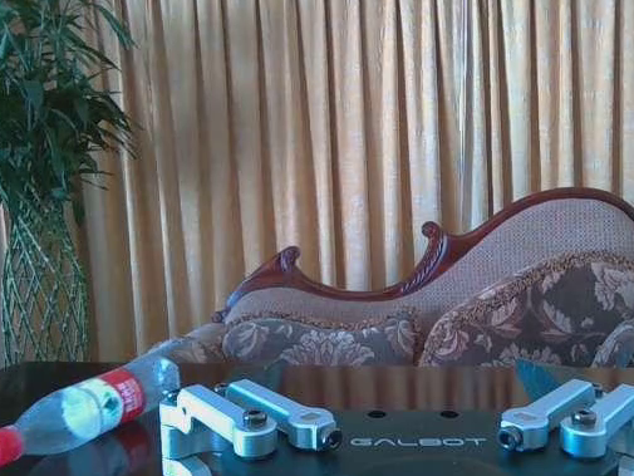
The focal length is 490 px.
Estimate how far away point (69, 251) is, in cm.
201.6
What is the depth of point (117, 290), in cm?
265.7
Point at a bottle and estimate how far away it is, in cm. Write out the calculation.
Position in the image: (83, 411)
Endpoints: (66, 387), (91, 439)
Span in pixels = sqrt((91 - 66)^2 + (439 - 387)^2) = 58 px
Real span: about 6.1 cm
Depth = focal length * real span / span in pixels = 490 * 6.1 / 58 = 51.5 cm
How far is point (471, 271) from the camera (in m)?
1.824
